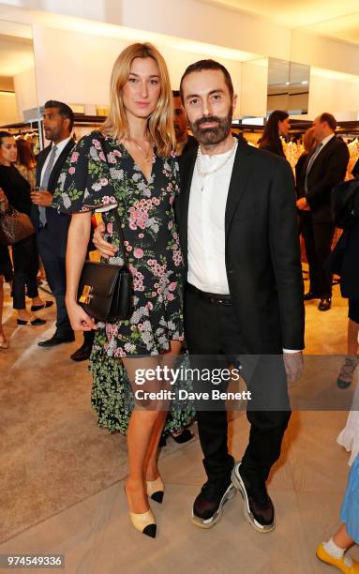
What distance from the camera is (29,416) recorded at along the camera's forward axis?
8.72ft

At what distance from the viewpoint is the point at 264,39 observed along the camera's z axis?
6.05m

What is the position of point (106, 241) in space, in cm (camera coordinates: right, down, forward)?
(-26, -16, 153)

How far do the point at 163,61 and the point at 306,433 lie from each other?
201 cm

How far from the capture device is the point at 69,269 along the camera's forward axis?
156 centimetres

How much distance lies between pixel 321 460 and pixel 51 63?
4.71 metres

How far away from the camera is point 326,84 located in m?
7.02

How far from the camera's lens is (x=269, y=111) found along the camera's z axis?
6406 millimetres

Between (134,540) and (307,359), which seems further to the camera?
(307,359)

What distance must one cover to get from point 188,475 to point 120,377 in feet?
1.96

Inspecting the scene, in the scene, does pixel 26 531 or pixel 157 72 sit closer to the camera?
pixel 157 72

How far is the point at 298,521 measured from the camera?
71.7 inches

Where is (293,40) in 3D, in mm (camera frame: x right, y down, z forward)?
(1702, -3662, 6379)

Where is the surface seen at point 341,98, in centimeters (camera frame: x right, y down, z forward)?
(269, -312, 712)

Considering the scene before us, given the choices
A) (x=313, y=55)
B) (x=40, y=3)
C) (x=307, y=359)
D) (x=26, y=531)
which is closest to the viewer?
(x=26, y=531)

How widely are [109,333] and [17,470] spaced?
1.08 metres

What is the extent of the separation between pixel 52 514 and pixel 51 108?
109 inches

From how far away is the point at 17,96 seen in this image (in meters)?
4.62

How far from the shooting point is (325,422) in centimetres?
254

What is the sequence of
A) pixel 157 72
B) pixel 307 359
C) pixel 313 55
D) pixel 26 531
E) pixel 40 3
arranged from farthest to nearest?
1. pixel 313 55
2. pixel 40 3
3. pixel 307 359
4. pixel 26 531
5. pixel 157 72

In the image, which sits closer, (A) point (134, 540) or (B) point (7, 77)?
(A) point (134, 540)

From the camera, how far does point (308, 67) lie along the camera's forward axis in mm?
6496

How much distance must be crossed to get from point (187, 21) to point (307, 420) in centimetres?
487
